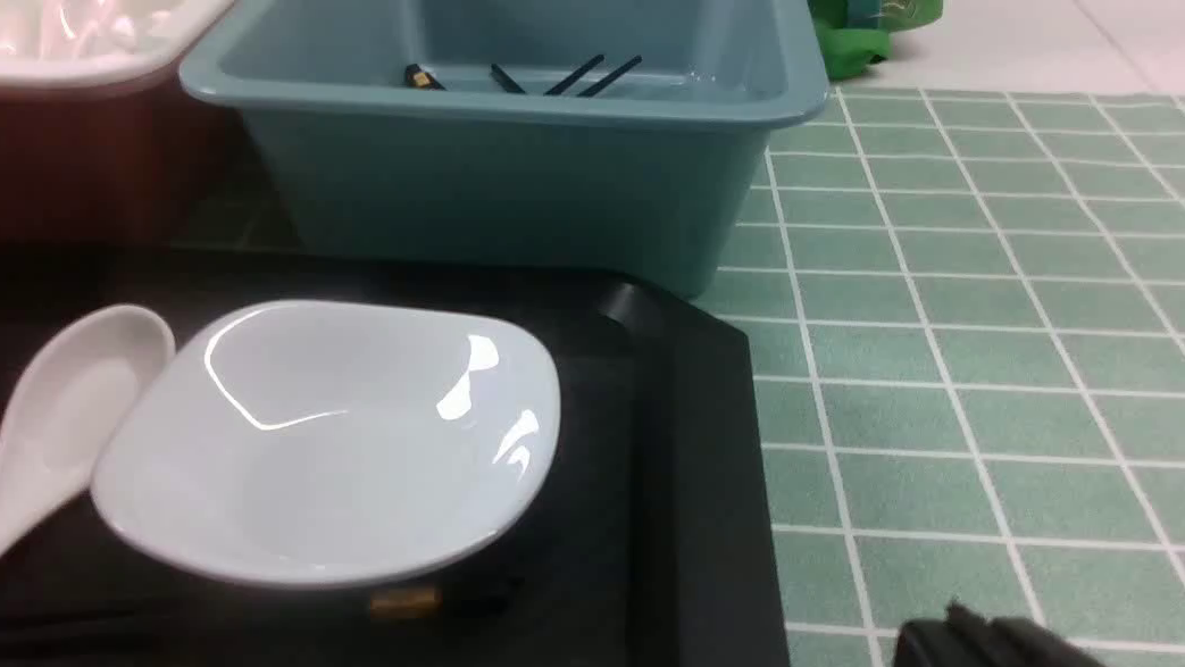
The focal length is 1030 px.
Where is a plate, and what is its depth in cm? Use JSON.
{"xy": [332, 444], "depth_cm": 33.5}
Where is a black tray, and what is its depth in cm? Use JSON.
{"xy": [707, 511], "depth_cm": 28.6}
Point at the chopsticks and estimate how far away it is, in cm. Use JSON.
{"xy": [405, 599], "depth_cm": 28.1}
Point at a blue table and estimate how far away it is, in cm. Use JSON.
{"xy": [1037, 375], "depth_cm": 39.0}
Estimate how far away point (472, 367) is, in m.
0.34
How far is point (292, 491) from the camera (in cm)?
31.9
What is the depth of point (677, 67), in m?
0.61
